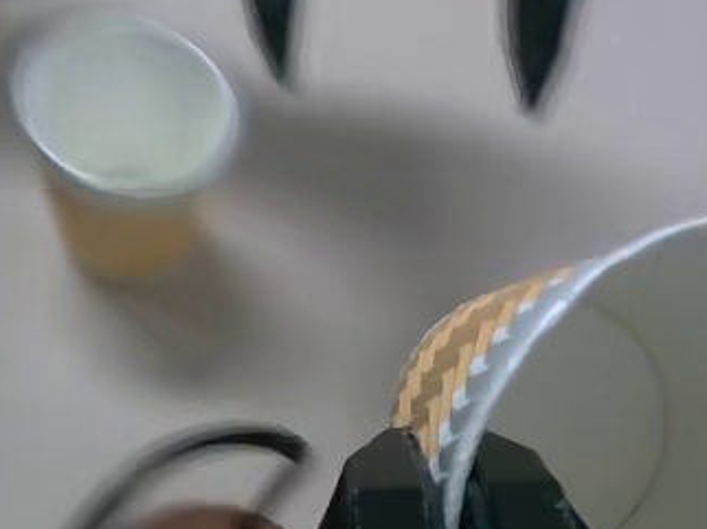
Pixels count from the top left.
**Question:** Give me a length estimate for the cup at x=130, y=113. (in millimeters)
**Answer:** I'd guess 102 millimetres.

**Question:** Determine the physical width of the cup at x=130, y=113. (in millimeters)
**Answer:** I'd say 68 millimetres.

